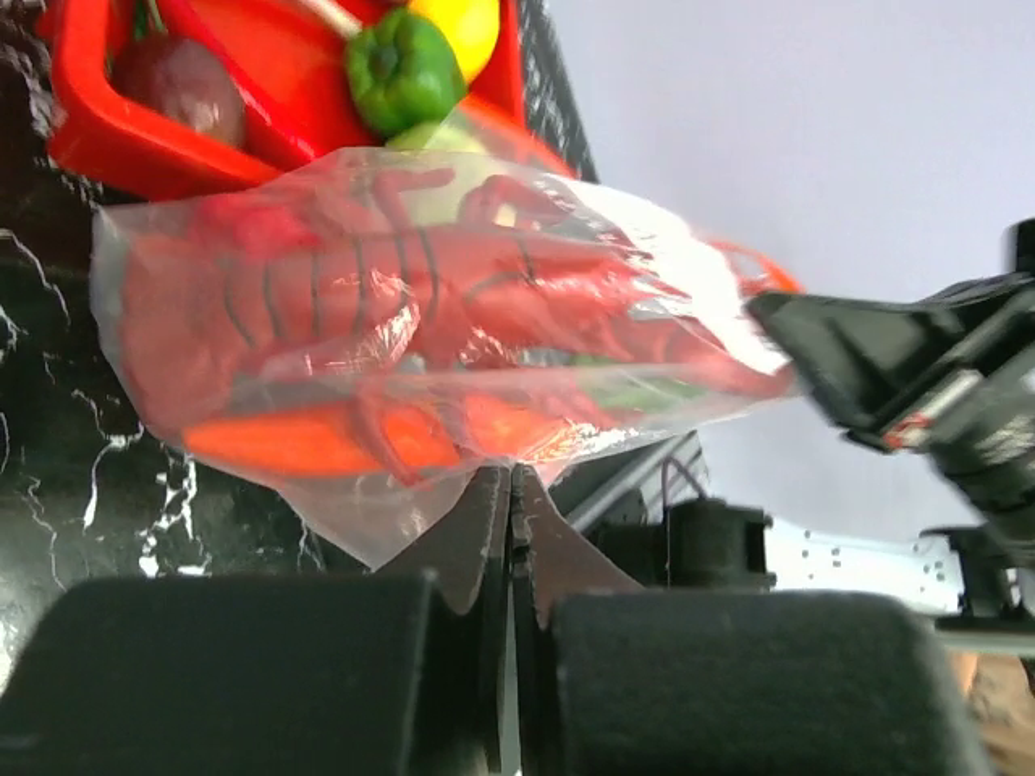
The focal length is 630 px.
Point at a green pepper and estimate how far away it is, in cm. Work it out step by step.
Location: (405, 73)
Edge pixels: (350, 88), (453, 52)
Span in pixels = sqrt((453 - 350)^2 + (88 - 52)^2) = 109 px
True span: about 7.2 cm
Distance from the camera = focal length * true span / span in pixels = 630 * 7.2 / 109 = 41.6 cm
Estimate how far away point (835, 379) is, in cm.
27.6
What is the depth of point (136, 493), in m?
0.289
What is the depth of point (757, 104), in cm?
69.4
